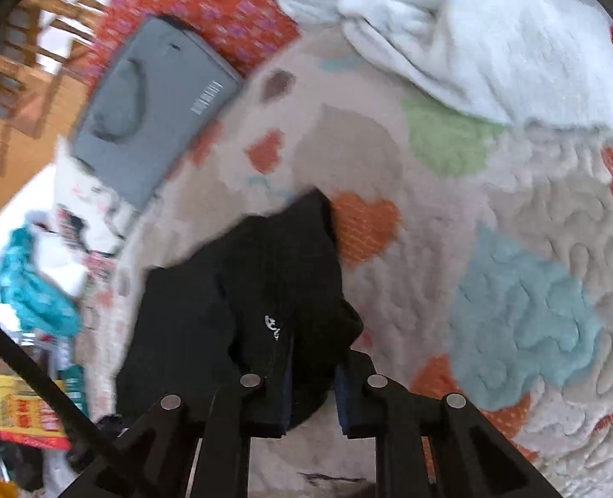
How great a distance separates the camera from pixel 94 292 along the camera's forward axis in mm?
691

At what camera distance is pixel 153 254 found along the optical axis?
40.8 centimetres

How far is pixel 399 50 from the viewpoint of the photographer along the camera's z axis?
0.519ft

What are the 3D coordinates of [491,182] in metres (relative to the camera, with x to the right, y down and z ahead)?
(0.103, -0.039, 0.117)

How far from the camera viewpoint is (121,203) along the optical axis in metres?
0.500

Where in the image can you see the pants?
(250, 301)

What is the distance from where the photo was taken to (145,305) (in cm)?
31.4

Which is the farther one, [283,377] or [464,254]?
[464,254]

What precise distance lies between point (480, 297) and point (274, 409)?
0.351 ft

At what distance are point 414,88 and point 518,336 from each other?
0.188 metres

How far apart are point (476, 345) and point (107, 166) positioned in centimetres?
66.4

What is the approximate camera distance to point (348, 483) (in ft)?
0.373

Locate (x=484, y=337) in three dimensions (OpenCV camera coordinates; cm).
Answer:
(8.6, 4.2, 10.0)

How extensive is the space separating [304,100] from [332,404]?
0.944 feet

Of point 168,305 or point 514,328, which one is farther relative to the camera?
point 168,305

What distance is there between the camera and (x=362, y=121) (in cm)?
19.5

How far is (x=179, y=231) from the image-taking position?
35.0 cm

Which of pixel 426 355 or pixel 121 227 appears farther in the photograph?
pixel 121 227
